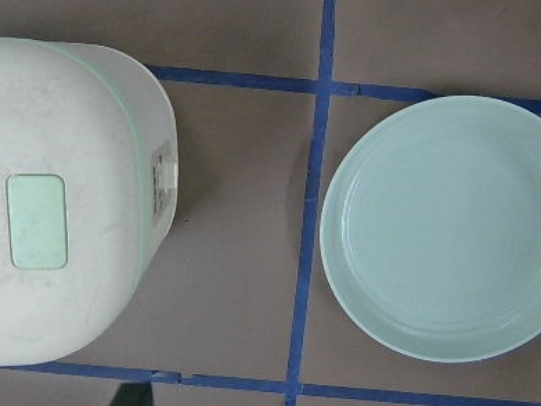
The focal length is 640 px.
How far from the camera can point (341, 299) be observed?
478 millimetres

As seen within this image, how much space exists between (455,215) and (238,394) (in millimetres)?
225

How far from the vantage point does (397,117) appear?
44.6cm

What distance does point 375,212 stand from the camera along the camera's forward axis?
475 millimetres

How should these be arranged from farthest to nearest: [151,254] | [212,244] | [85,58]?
[212,244], [151,254], [85,58]

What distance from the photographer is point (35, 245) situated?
1.008 ft

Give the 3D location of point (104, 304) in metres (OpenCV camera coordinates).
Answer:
(-0.081, 0.049, 0.323)

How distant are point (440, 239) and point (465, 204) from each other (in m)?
0.032

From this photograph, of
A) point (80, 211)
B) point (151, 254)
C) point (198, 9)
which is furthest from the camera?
point (198, 9)

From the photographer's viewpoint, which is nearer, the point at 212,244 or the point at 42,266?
the point at 42,266

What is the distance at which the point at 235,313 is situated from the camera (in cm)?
51.3

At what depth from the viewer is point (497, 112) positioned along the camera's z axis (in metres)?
0.444

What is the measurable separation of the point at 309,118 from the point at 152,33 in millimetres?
129

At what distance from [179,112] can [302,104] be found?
9.2 centimetres

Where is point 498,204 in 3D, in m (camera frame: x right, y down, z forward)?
(0.171, 0.001, 0.473)

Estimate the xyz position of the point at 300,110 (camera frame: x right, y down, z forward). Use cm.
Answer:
(2.3, -6.9, 47.1)

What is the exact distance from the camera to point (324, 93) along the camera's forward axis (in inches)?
18.38

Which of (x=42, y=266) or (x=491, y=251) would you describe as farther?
(x=491, y=251)

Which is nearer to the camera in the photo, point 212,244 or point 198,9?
point 198,9

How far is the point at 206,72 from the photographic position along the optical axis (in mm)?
467

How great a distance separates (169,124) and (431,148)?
0.189 meters

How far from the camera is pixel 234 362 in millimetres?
523

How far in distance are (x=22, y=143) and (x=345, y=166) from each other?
0.230m
